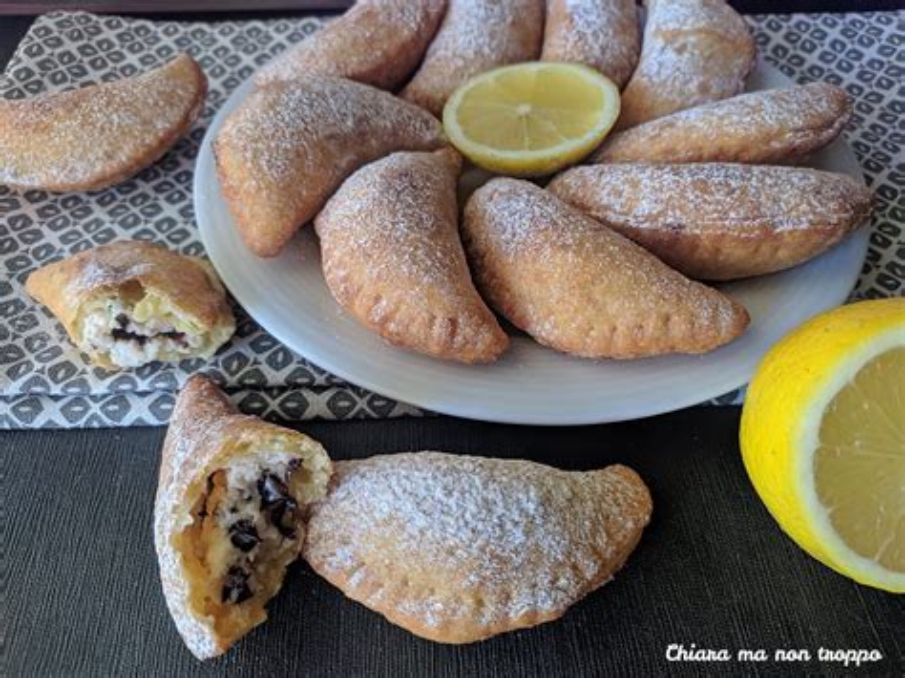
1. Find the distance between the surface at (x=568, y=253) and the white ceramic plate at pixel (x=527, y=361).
Roughly 3.9 cm.
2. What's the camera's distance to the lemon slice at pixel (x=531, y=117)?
Roughly 52.2 cm.
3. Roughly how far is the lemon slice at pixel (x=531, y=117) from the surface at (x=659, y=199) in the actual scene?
Roughly 7.0 cm.
